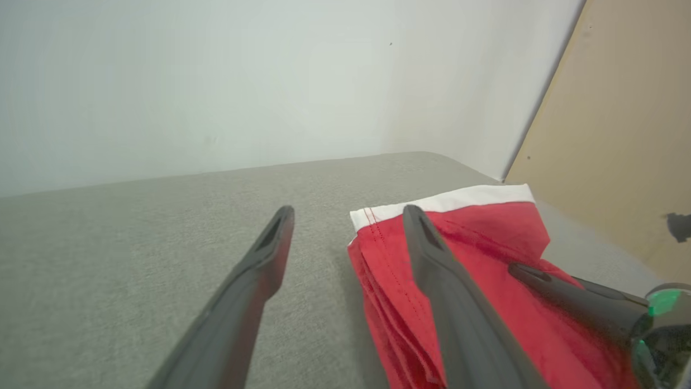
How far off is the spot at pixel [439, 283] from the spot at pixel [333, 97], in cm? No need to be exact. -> 58cm
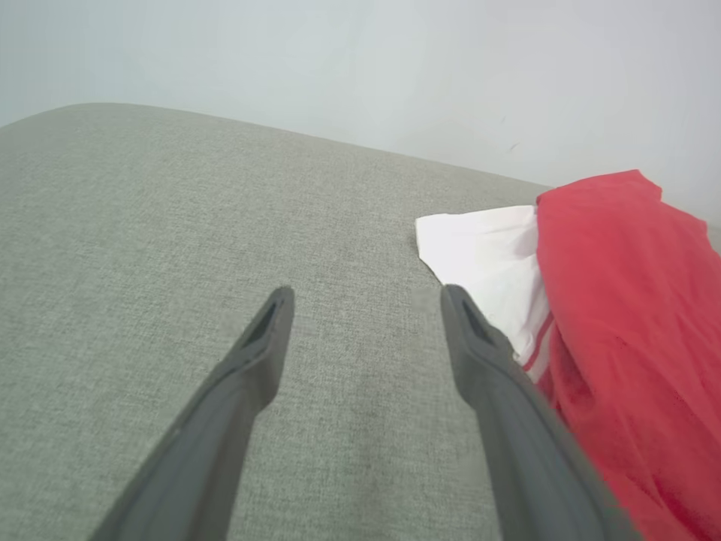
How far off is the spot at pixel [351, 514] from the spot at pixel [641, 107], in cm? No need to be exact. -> 67cm
